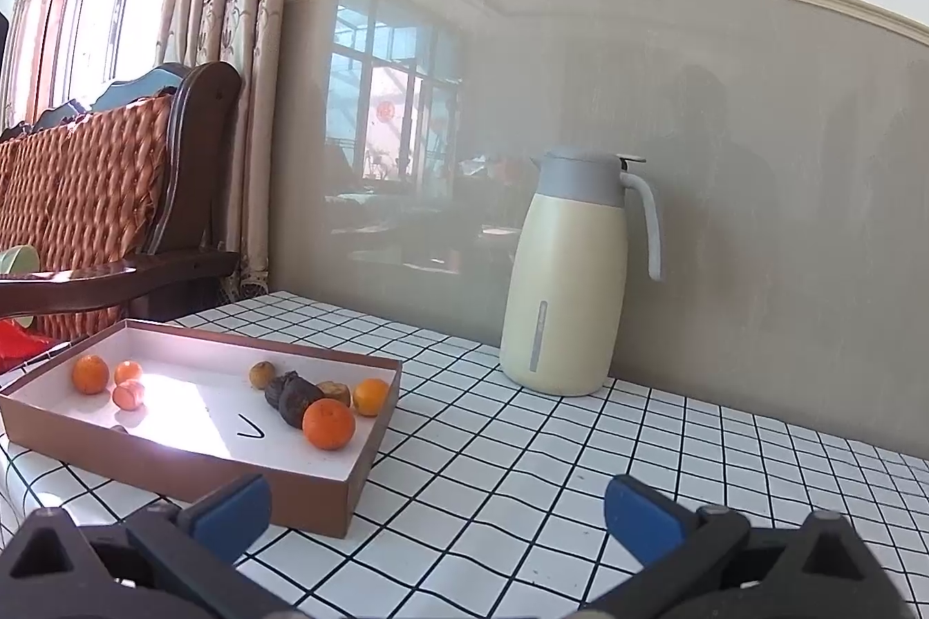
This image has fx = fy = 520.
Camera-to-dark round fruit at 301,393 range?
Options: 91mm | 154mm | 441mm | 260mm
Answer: 441mm
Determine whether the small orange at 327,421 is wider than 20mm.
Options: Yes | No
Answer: Yes
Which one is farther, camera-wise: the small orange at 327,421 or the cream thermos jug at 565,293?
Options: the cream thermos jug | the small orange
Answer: the cream thermos jug
